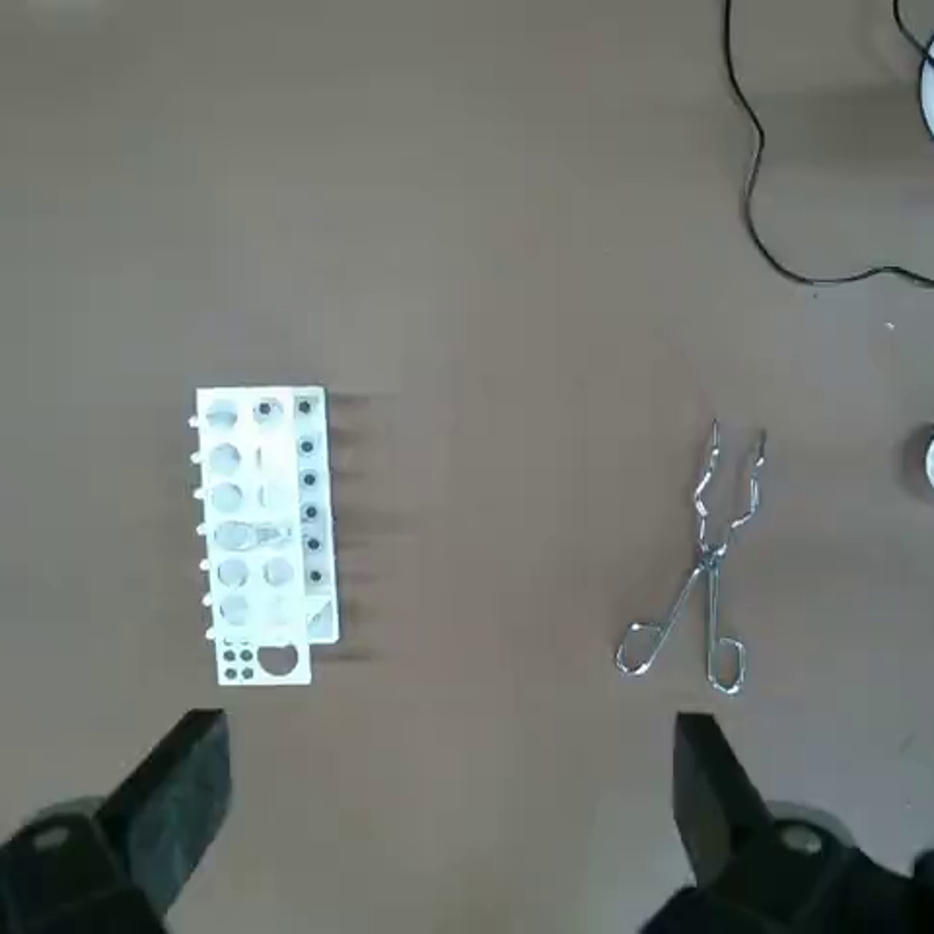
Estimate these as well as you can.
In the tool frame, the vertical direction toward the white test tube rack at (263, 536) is down.
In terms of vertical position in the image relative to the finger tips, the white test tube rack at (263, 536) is further up.
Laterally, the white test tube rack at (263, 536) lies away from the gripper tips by 17.1cm to the left.
